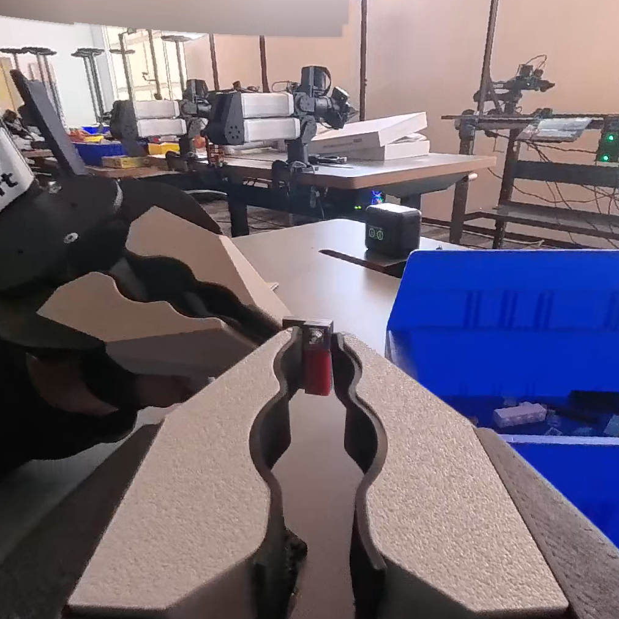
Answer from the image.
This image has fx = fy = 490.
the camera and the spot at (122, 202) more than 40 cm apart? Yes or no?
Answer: No
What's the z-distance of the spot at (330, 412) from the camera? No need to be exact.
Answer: That's 33 cm.
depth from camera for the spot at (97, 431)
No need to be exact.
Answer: 28 cm from the camera.
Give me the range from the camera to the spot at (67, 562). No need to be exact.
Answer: I'd estimate 7 cm.
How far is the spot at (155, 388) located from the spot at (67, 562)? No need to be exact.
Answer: About 14 cm, straight-line.
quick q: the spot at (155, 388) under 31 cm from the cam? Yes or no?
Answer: Yes
